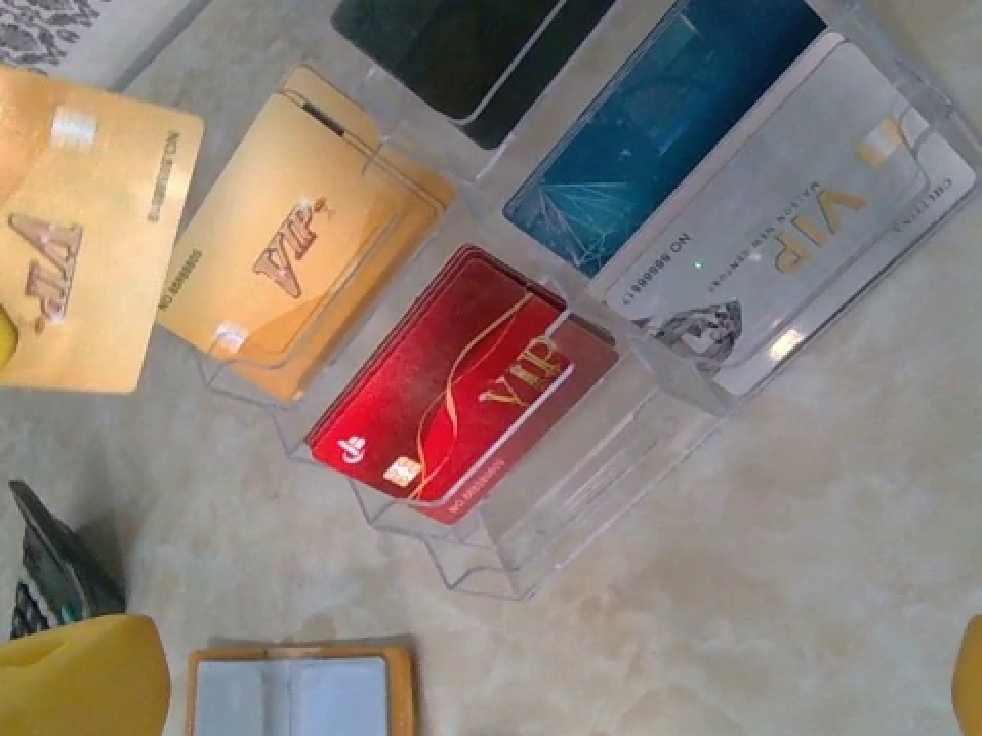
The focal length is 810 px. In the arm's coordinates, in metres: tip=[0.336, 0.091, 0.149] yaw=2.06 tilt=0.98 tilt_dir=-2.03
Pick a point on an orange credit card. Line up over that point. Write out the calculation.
Orange credit card: pixel (314, 216)
Spot straight below the gripper: (932, 620)
Error right in the image ≈ -0.127 m
Error up in the image ≈ 0.112 m
Image right, in the arm's axes = (cos(yaw), sin(yaw)) = (cos(2.06), sin(2.06)) = (-0.470, 0.883)
Image up, in the arm's axes = (-sin(yaw), cos(yaw)) = (-0.883, -0.470)
Move = error right · image right + error up · image up = -0.127 · (-0.470, 0.883) + 0.112 · (-0.883, -0.470) = (-0.039, -0.165) m
New position = tip + move = (0.336, 0.091) + (-0.039, -0.165) = (0.297, -0.074) m
Length of the move = √((-0.039)² + (-0.165)²) = 0.170 m
Lined up before moving (within 0.02 m)? 0.170 ≥ 0.02, so no
